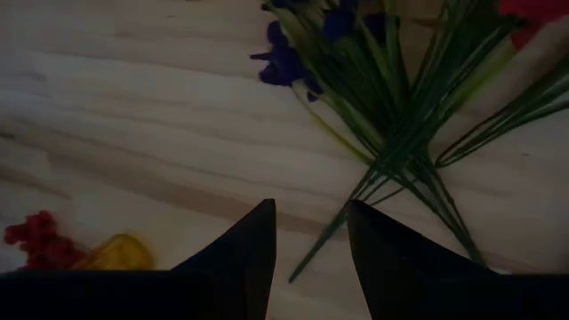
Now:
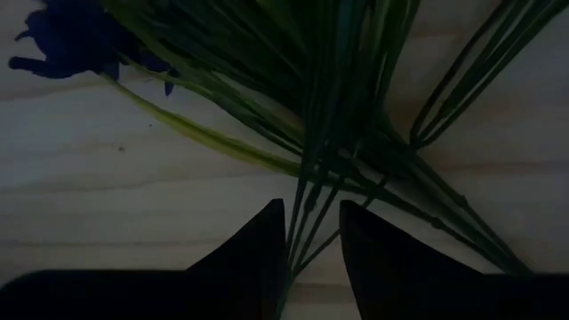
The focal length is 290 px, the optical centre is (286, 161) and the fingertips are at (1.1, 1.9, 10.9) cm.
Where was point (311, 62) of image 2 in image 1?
[401, 113]
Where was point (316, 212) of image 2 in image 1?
[374, 186]
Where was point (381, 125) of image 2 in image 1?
[424, 151]
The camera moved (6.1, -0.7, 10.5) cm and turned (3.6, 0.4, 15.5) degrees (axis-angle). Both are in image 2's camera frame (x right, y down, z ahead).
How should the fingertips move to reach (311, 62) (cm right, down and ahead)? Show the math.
Same point in image 1: (401, 113)
Lens distortion: small
With the camera's turn undone = (401, 113) rotated by (-3.6, -0.4, -15.5) degrees = (383, 103)
Shift in x = 383 − 311 = 72 px
Pixels from centre = 383 − 286 = 97 px
Depth = (focal length × move right − pixels from centre × move ahead) / shift = (290 × 6.1 − 97 × 10.5) / 72 = (1769 − 1018.5) / 72 = 750.5 / 72 = 10.4 cm
Right of the camera = (x − centre x) × depth / focal length = (311 − 286) × 10.4 / 290 = 0.9 cm
Down from the camera = (y − centre y) × depth / focal length = (62 − 161) × 10.4 / 290 = -3.6 cm
From the fingertips = (right, down, depth) − fingertips = (0.9, -3.6, 10.4) − (1.1, 1.9, 10.9) = (-0.2, -5.5, -0.5) cm
Between the fingers? no
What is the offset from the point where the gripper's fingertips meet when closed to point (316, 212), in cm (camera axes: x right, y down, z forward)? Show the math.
Same point in image 1: (374, 186)
Lens distortion: small
With the camera's turn undone = (374, 186) rotated by (-3.6, -0.4, -15.5) degrees = (378, 180)
Shift in x = 378 − 316 = 62 px
Pixels from centre = 378 − 286 = 92 px
Depth = (focal length × move right − pixels from centre × move ahead) / shift = (290 × 6.1 − 92 × 10.5) / 62 = (1769 − 966) / 62 = 803 / 62 = 13.0 cm
Right of the camera = (x − centre x) × depth / focal length = (316 − 286) × 13.0 / 290 = 1.3 cm
Down from the camera = (y − centre y) × depth / focal length = (212 − 161) × 13.0 / 290 = 2.3 cm
From the fingertips = (right, down, depth) − fingertips = (1.3, 2.3, 13.0) − (1.1, 1.9, 10.9) = (0.2, 0.4, 2.1) cm
Between the fingers? no
